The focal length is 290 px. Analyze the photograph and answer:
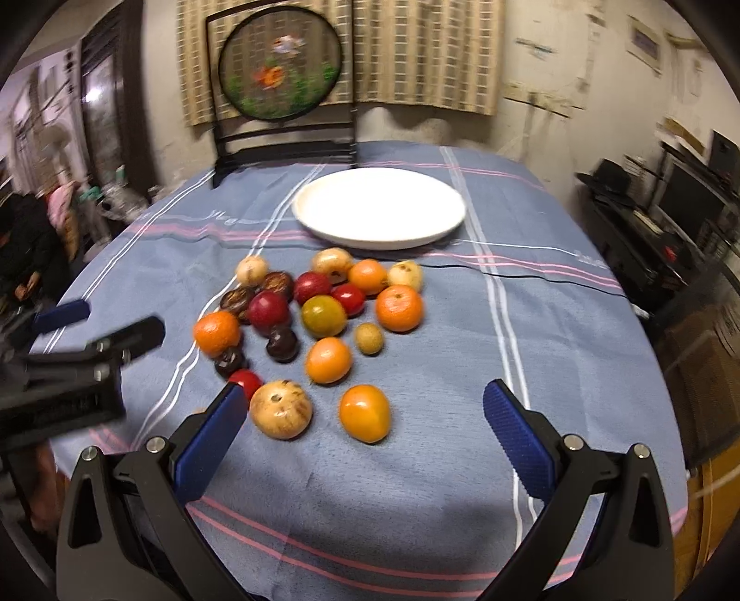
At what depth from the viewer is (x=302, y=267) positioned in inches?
13.40

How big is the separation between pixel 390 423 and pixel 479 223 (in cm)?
33.9

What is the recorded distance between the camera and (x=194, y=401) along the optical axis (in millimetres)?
207

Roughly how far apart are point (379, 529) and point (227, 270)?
0.335 metres

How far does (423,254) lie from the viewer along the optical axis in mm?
348

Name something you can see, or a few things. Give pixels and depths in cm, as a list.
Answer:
- orange persimmon [366, 413]: 17.8 cm
- tan speckled fruit [281, 409]: 17.9 cm

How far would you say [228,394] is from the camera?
0.093 metres

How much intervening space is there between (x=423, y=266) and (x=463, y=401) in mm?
173

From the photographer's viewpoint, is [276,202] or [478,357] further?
[276,202]

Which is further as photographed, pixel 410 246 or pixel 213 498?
pixel 410 246

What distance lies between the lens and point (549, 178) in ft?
3.486

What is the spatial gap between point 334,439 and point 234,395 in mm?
118

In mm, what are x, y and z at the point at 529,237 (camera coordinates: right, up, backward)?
(247, 98, -373)

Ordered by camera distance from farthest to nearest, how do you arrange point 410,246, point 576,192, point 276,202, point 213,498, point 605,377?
point 576,192 → point 276,202 → point 410,246 → point 605,377 → point 213,498

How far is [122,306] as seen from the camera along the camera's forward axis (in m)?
0.290

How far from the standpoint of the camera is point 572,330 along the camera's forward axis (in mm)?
251

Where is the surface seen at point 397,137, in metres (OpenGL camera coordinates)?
(0.138, 0.733, -1.107)

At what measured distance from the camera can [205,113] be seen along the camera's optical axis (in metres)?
1.007
